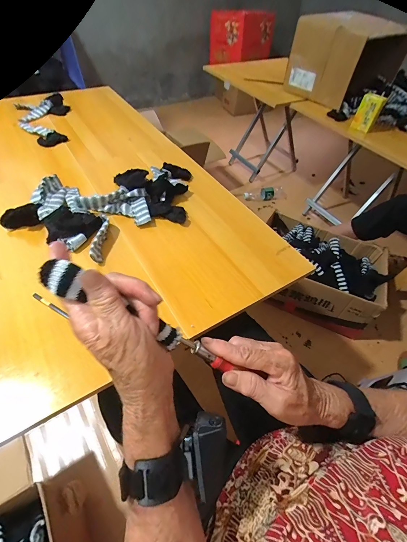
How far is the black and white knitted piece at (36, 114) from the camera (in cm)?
84.8
